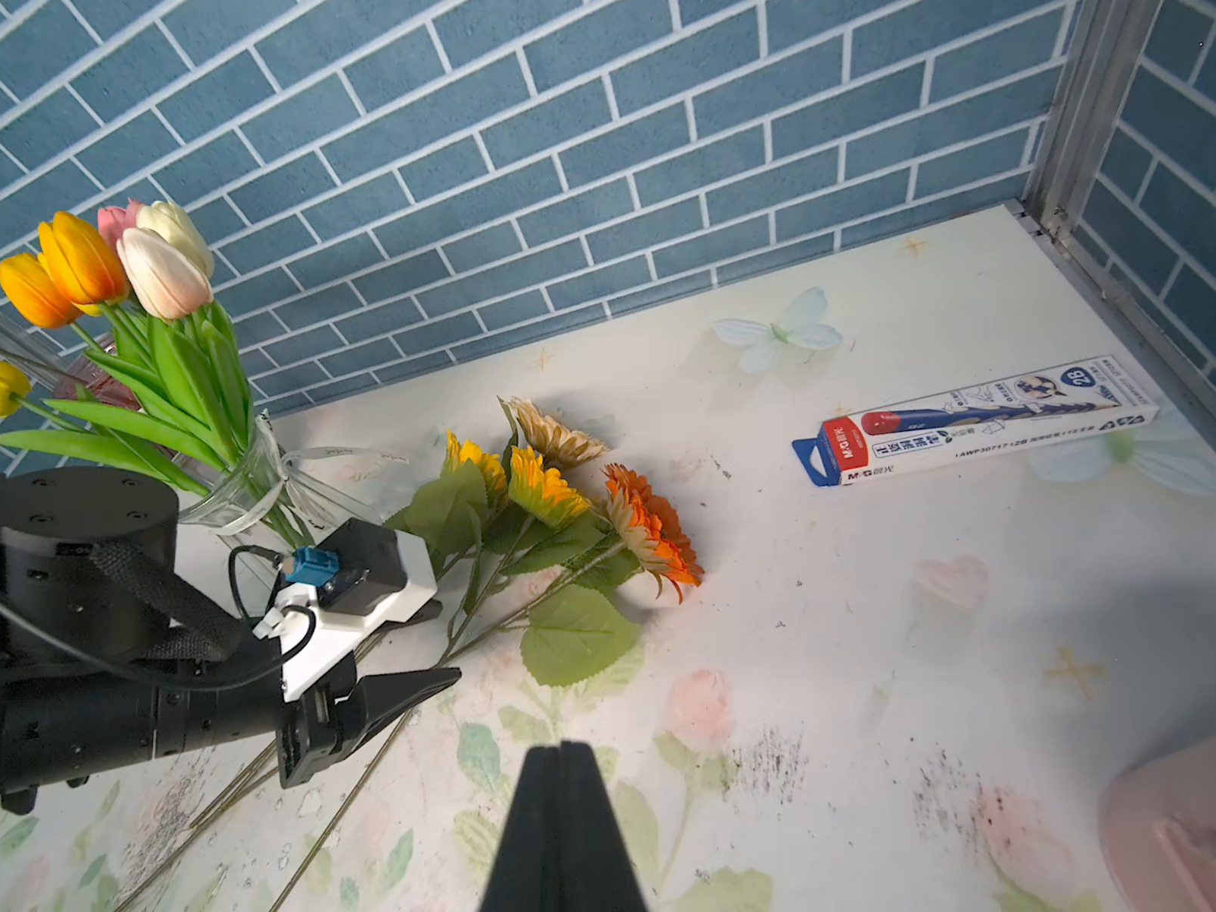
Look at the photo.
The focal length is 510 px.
<question>Looking at the picture, what's the actual width of the pen package near column 1074, row 400? Answer in a sentence.</question>
<answer>The true width of the pen package near column 1074, row 400 is 2.1 inches.</answer>
<question>Range to the pen package near column 1074, row 400? Answer in a sentence.</question>
<answer>Relative to the camera, the pen package near column 1074, row 400 sits at a depth of 13.9 inches.</answer>
